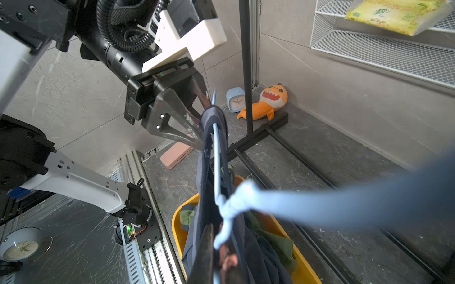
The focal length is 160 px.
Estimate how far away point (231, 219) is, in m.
0.098
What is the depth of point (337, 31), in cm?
46.4
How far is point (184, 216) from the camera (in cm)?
45.1
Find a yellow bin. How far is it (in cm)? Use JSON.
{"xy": [299, 274], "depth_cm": 37.3}
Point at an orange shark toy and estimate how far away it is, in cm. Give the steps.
Pixel: (274, 95)
Opposite edges: (260, 95), (276, 110)
Size in pixels = √((276 − 260)² + (110 − 95)²) = 22 px
Actual size ≈ 9.1 cm
Depth = focal length × actual size / size in pixels = 160 × 9.1 / 22 = 66.2 cm
